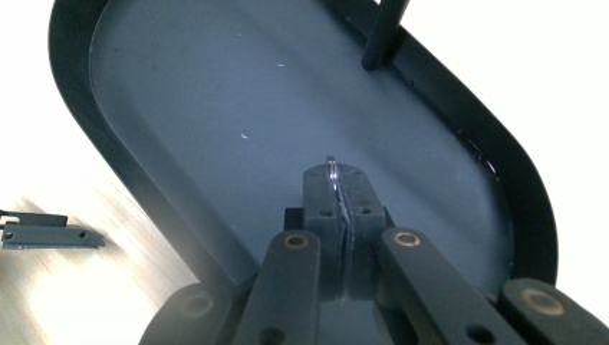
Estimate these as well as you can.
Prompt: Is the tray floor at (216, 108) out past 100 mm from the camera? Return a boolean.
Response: true

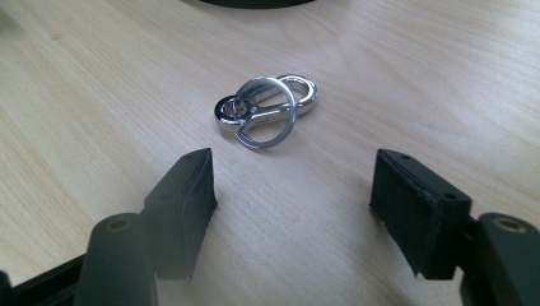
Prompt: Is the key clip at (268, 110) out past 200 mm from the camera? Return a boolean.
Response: false

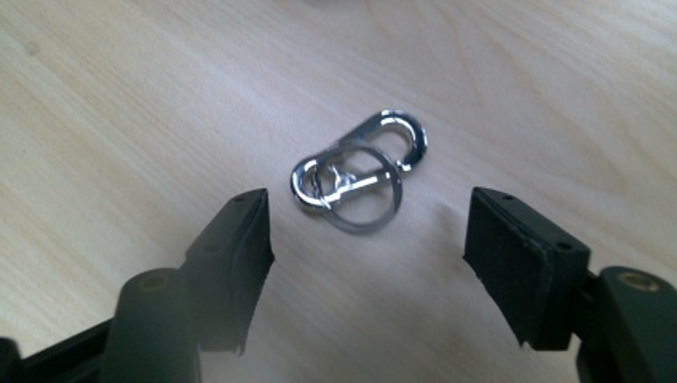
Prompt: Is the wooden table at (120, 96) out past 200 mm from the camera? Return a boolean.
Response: false

